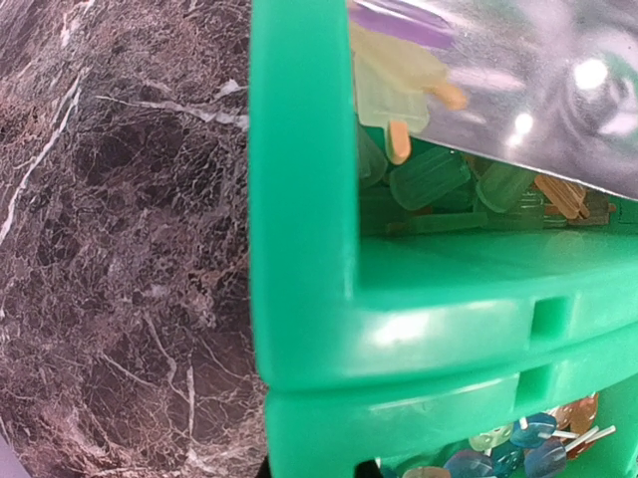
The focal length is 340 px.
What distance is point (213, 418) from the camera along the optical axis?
154mm

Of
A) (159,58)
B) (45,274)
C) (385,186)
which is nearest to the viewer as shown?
(385,186)

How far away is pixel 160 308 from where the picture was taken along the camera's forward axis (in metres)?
0.15

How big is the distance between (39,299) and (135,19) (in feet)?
0.57

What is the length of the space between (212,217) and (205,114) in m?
0.05

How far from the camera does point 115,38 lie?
14.2 cm

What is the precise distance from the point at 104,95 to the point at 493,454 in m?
0.26

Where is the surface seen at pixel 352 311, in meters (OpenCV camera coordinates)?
(0.005, 0.009, 0.041)

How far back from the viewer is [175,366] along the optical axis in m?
0.15

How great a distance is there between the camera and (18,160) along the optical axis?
157mm

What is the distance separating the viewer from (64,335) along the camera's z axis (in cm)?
16.2

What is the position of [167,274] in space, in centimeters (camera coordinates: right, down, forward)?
(-6.6, 1.6, 14.9)

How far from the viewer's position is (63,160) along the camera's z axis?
0.15 m

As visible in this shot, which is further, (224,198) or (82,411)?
(82,411)

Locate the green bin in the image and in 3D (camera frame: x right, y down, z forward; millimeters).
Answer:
(299, 199), at (-1, -5, 41)

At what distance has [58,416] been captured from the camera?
17.2 cm

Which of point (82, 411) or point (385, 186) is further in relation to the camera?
point (82, 411)

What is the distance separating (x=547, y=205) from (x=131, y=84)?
0.19 meters
